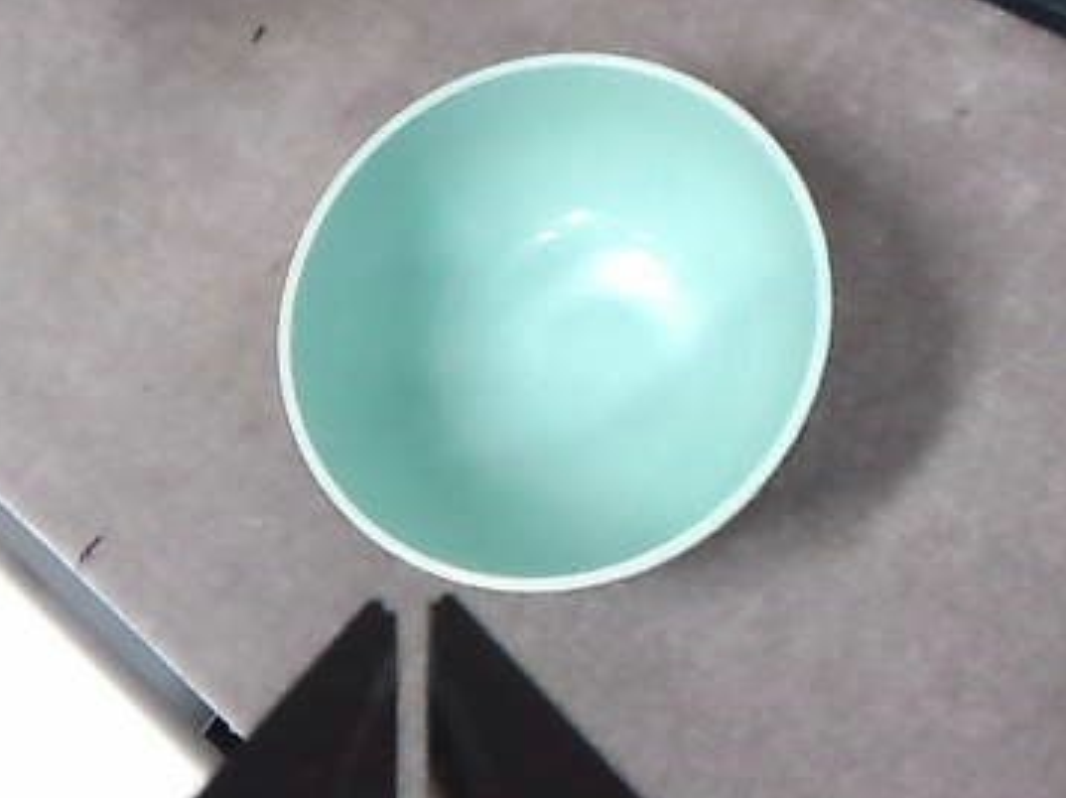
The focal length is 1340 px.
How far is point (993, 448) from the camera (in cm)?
29.7
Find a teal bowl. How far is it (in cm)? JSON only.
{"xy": [555, 296], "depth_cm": 34.2}
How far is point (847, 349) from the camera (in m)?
0.315
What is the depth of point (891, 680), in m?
0.289
